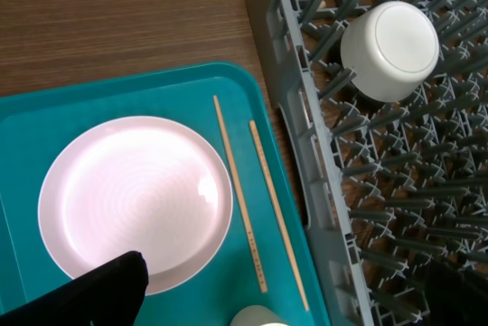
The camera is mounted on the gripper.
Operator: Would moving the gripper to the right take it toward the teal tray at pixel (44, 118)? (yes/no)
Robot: no
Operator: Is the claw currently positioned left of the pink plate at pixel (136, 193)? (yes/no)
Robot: no
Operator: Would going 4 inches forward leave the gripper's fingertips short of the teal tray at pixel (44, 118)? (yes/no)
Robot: yes
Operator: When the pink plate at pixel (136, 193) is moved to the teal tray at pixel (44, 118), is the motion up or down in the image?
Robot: up
